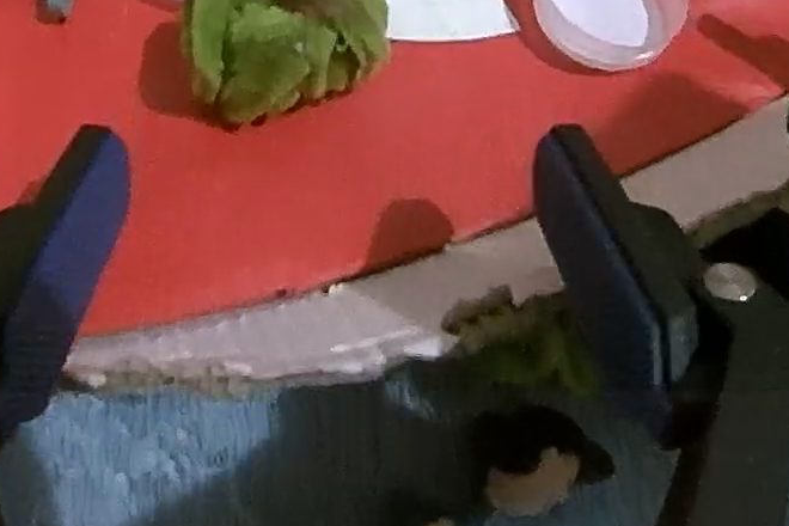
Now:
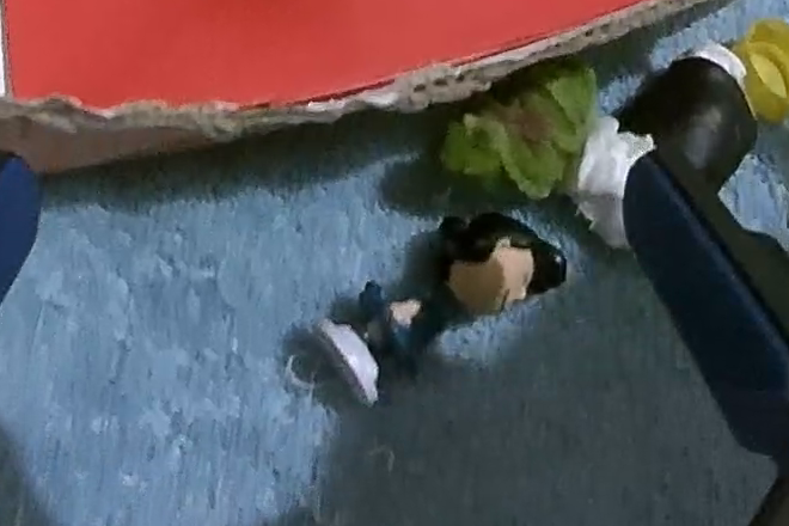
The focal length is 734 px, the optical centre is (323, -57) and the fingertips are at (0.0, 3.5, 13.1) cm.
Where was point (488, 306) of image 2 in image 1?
[527, 509]
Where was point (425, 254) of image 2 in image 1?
[459, 456]
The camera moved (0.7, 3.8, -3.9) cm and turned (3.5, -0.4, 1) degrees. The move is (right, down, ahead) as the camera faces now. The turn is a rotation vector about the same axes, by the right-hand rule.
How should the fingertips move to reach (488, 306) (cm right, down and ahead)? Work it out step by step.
In image 1: (527, 509)
Lens distortion: too large to triangulate
Depth by eye ≈ 13.5 cm
Right of the camera ≈ 3.4 cm
Down from the camera ≈ 7.5 cm
Offset = (right, down, depth) - fingertips = (3.4, 7.5, 13.5) - (0.0, 3.5, 13.1) = (3.4, 4.0, 0.4) cm
Would closing now pinch that exact spot? no
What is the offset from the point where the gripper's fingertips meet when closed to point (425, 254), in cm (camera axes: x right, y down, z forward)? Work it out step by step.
In image 1: (459, 456)
Lens distortion: too large to triangulate
Depth by eye ≈ 15.2 cm
Right of the camera ≈ 2.3 cm
Down from the camera ≈ 6.9 cm
Offset = (right, down, depth) - fingertips = (2.3, 6.9, 15.2) - (0.0, 3.5, 13.1) = (2.3, 3.4, 2.1) cm
Would closing now pinch that exact spot? no
